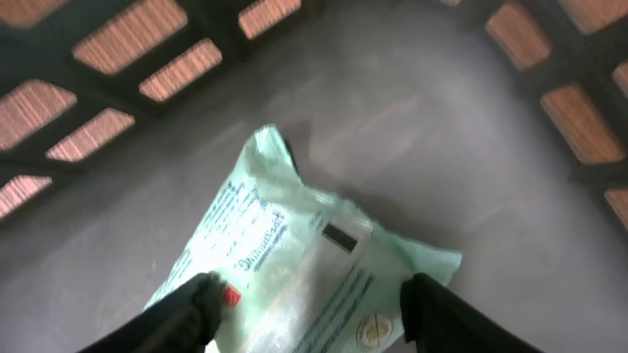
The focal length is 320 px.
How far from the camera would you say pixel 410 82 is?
114 mm

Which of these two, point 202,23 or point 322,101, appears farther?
point 322,101

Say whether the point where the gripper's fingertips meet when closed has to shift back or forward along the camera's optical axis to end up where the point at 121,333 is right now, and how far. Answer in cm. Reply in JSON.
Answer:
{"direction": "back", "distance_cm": 3.6}

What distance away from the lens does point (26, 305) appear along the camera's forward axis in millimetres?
129

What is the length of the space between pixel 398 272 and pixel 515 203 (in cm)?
5.4

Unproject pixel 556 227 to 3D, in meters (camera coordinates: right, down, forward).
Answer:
(0.084, 0.018, 0.110)

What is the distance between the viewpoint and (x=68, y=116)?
8.8 cm

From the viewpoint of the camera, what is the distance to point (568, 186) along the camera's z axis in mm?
105

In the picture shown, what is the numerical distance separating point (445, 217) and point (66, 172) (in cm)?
13.6

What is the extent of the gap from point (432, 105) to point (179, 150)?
0.313 ft

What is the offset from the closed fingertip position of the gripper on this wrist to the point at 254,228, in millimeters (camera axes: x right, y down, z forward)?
(-17, -18, 1)

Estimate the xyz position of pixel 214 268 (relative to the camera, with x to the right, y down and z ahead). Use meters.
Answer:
(-0.030, 0.027, 0.095)

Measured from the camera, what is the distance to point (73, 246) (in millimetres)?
127

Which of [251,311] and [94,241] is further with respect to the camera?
[94,241]

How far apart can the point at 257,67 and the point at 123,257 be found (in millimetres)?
92

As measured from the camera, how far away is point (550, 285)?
114 millimetres

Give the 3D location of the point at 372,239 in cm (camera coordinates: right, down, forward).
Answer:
(1.7, 1.8, 9.4)

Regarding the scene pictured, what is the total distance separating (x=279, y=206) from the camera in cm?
9.8

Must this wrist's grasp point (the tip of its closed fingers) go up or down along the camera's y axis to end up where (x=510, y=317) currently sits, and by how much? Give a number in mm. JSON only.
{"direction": "down", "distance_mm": 18}

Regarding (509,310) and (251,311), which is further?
(509,310)

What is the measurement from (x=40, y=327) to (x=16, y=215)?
5.0 cm

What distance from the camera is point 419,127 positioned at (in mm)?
114

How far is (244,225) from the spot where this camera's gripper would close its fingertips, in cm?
2.8

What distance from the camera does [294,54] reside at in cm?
11.8

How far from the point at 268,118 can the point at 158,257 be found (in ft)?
0.229
